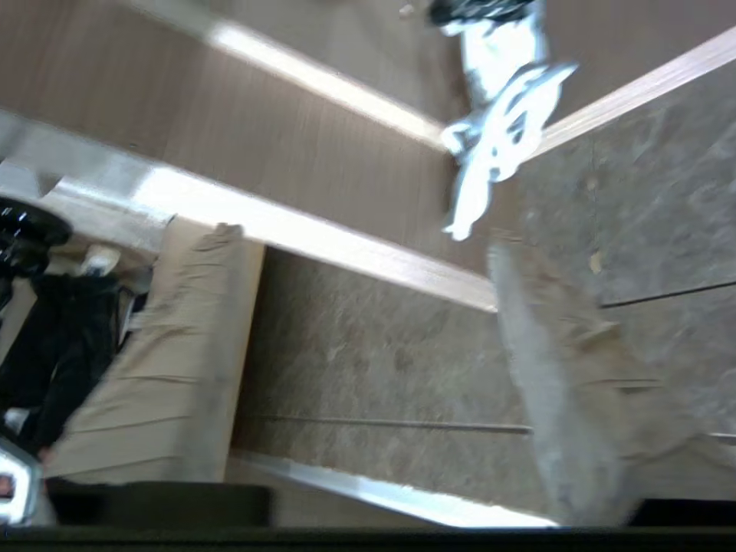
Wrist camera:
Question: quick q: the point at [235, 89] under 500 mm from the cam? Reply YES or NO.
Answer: YES

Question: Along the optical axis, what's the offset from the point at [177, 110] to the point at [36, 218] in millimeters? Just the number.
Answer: 1042

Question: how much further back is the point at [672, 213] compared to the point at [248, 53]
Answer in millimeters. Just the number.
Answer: 93

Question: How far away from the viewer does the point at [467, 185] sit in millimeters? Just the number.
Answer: 289

